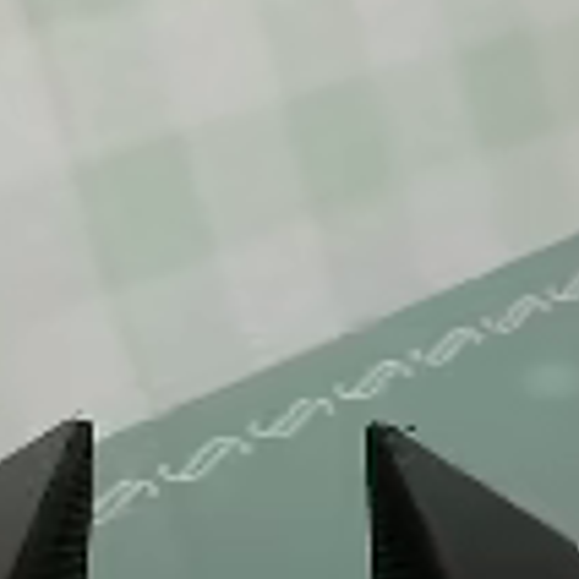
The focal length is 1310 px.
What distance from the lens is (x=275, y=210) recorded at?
16.18 inches

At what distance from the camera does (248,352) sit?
40.5 cm

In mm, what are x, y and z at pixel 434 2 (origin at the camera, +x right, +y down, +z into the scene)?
(49, -98, 449)

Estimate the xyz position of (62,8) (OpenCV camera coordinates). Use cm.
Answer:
(-6.4, -8.0, 36.9)

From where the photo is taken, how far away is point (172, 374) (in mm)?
390

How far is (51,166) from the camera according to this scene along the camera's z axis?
0.367m

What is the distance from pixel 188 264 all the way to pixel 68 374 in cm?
5.0

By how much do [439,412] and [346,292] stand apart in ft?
0.187

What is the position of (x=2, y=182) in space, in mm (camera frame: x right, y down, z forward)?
(-79, -29, 359)

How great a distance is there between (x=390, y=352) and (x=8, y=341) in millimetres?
136

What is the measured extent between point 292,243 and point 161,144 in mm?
55

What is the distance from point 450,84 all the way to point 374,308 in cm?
8.4

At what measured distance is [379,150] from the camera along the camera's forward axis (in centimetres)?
43.5

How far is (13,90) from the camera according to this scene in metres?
0.361

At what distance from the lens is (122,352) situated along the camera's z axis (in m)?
0.380

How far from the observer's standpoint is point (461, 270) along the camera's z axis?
456 mm

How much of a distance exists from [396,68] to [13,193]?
0.474 ft

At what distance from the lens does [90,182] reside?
0.374 m
